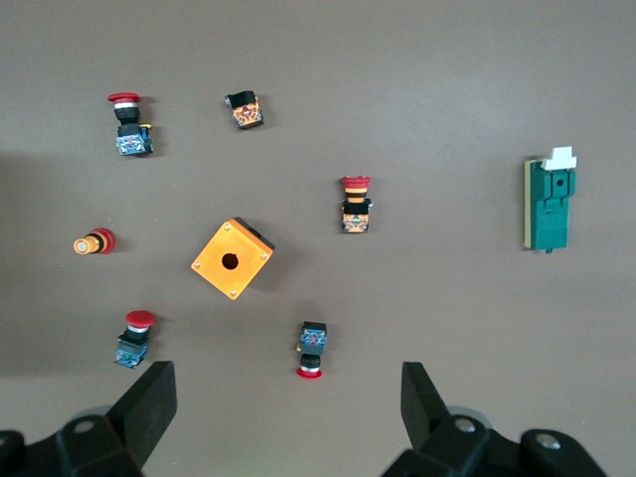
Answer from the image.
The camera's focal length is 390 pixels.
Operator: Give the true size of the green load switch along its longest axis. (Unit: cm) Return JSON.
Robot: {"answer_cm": 12.8}
